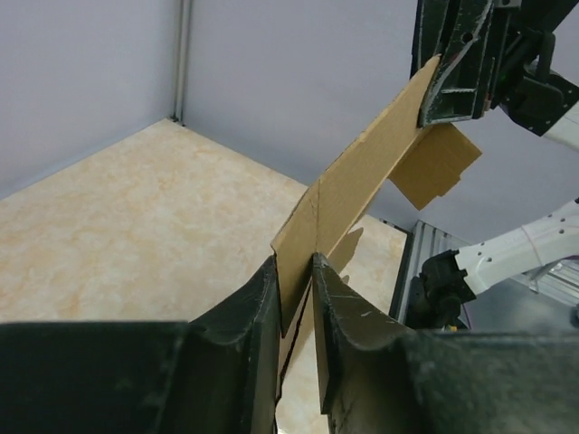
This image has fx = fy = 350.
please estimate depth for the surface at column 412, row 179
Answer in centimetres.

32.2

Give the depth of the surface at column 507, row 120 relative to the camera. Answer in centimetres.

71.9

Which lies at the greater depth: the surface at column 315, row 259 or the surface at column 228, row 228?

surface at column 228, row 228

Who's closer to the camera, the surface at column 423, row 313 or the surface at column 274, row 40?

surface at column 423, row 313

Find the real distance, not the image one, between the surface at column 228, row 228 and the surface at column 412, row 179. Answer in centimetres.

46.3

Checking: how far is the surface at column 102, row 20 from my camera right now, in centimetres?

65.7

